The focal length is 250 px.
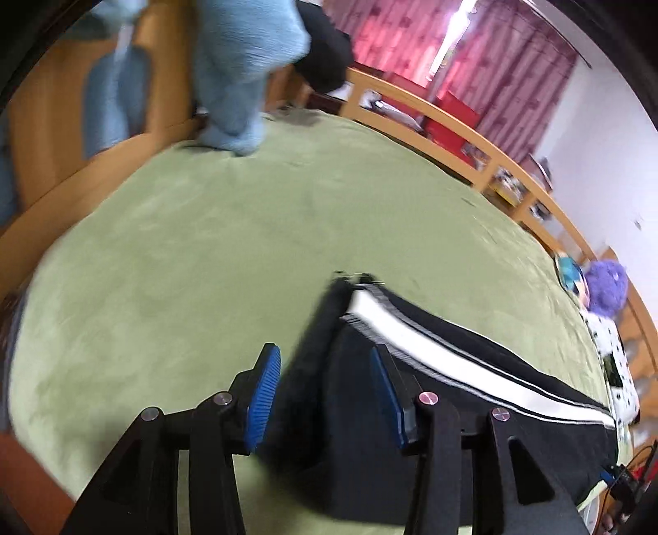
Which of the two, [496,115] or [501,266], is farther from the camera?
[496,115]

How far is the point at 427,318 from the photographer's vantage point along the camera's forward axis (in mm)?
273

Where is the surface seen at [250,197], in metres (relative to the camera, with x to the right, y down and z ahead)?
(-0.113, -0.132, 0.351)

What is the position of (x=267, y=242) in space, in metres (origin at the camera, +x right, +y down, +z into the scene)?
(-0.071, -0.053, 0.302)

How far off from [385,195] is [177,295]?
46.5 centimetres

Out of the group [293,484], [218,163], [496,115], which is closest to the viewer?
[293,484]

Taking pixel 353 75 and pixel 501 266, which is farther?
pixel 353 75

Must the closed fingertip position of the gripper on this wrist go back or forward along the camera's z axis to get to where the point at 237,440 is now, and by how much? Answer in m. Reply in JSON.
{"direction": "back", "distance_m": 0.068}

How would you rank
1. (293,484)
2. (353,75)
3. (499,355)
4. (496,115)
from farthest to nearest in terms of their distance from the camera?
(496,115), (353,75), (499,355), (293,484)

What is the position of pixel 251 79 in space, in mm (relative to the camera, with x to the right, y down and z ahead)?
(-119, -329, 289)

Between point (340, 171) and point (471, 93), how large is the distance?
83.42 inches

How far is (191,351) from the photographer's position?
184mm

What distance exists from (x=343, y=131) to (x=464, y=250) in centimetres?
59.2

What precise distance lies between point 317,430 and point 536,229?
1.380m

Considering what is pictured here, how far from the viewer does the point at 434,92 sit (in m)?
1.532

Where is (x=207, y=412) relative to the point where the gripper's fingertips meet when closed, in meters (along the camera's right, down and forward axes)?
(-0.038, 0.006, -0.063)

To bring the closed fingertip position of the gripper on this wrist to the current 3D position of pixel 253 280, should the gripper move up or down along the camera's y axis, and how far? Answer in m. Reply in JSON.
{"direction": "up", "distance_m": 0.041}

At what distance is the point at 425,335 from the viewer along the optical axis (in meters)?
0.257

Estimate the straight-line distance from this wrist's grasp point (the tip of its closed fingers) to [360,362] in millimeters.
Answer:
93

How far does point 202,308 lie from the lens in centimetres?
21.4

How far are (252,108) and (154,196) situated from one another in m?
0.274

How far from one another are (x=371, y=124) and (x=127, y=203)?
3.105 feet

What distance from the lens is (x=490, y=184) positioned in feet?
4.961

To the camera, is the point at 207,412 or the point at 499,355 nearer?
the point at 207,412

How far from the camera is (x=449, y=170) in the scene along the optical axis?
91.9 centimetres

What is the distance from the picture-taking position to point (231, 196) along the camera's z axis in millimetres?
335

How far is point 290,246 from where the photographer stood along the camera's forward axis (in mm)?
313
